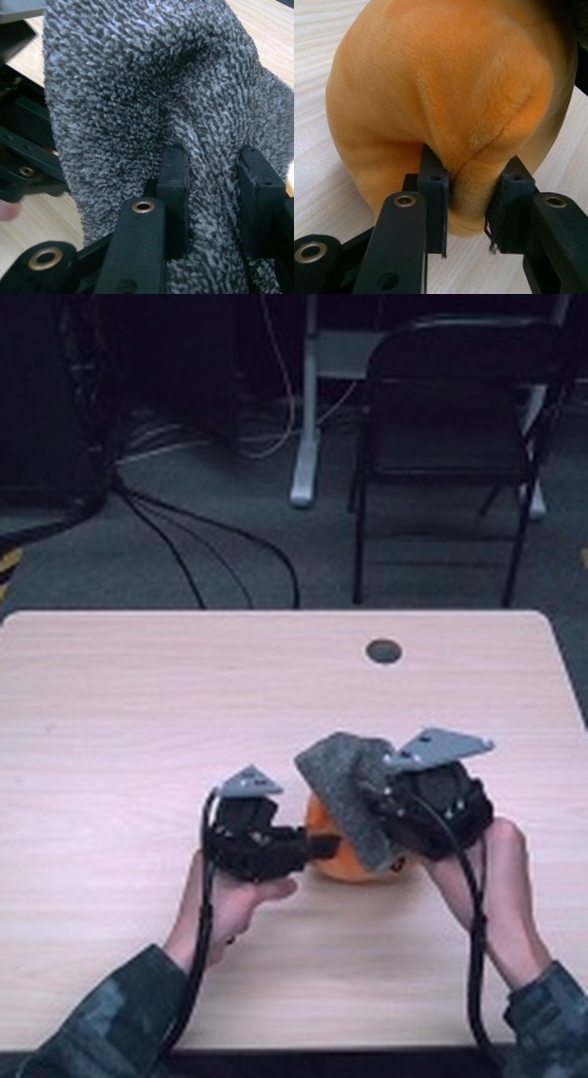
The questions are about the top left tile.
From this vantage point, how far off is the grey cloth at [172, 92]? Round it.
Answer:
Approximately 9 cm.
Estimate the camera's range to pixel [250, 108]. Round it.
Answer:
Around 9 cm.
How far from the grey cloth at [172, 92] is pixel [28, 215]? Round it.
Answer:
Around 21 cm, point to point.
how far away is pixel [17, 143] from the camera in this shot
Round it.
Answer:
About 16 cm from the camera.
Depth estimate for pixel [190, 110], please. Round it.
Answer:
Close to 9 cm.
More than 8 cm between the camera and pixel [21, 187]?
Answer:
yes
